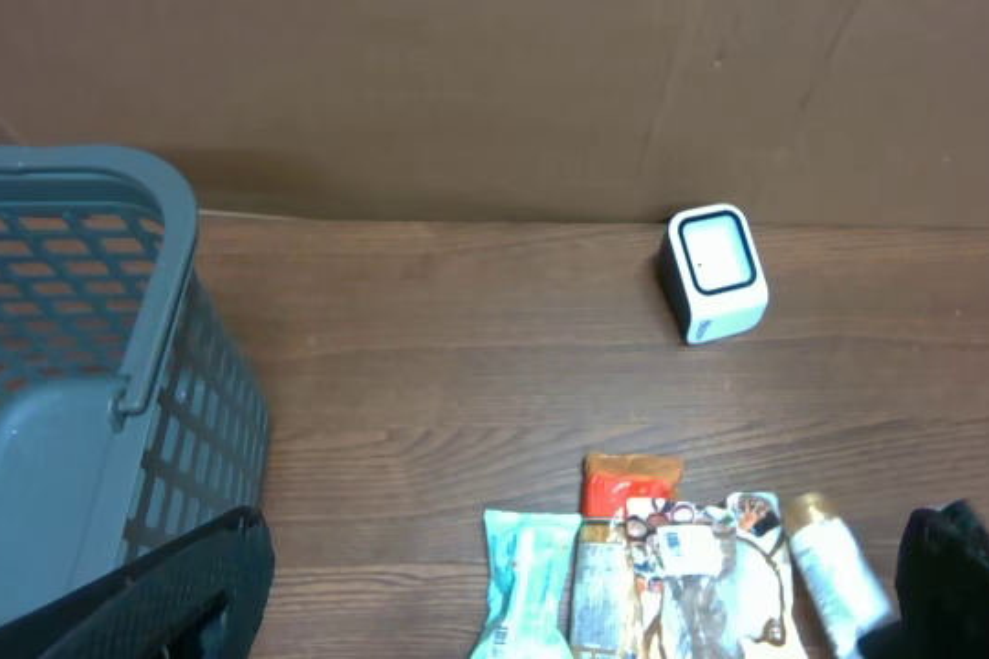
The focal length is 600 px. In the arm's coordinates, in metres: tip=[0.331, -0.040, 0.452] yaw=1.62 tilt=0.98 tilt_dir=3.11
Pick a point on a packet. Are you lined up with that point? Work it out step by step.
Packet: pixel (528, 537)
Where the gripper would land if it went straight down: (510, 643)
Offset right in the image ≈ 0.010 m
Offset up in the image ≈ 0.081 m
Image right, in the arm's axes = (cos(yaw), sin(yaw)) = (cos(1.62), sin(1.62)) = (-0.049, 0.999)
Image up, in the arm's axes = (-sin(yaw), cos(yaw)) = (-0.999, -0.049)
Move = offset right × image right + offset up × image up = 0.010 × (-0.049, 0.999) + 0.081 × (-0.999, -0.049) = (-0.081, 0.006) m
Target = tip + move = (0.331, -0.040) + (-0.081, 0.006) = (0.250, -0.034) m
Distance to move = √((-0.081)² + 0.006²) = 0.081 m
Lined up (within 0.02 m)? 0.081 ≥ 0.02, so no
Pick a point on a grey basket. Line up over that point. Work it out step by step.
Grey basket: pixel (129, 420)
Where the gripper would land if it went straight down: (510, 643)
Offset right in the image ≈ -0.205 m
Offset up in the image ≈ 0.091 m
Image right, in the arm's axes = (cos(yaw), sin(yaw)) = (cos(1.62), sin(1.62)) = (-0.049, 0.999)
Image up, in the arm's axes = (-sin(yaw), cos(yaw)) = (-0.999, -0.049)
Move = offset right × image right + offset up × image up = -0.205 × (-0.049, 0.999) + 0.091 × (-0.999, -0.049) = (-0.081, -0.209) m
Target = tip + move = (0.331, -0.040) + (-0.081, -0.209) = (0.250, -0.249) m
Distance to move = √((-0.081)² + (-0.209)²) = 0.224 m
Lined up to begin with (within 0.02 m)? 0.224 ≥ 0.02, so no
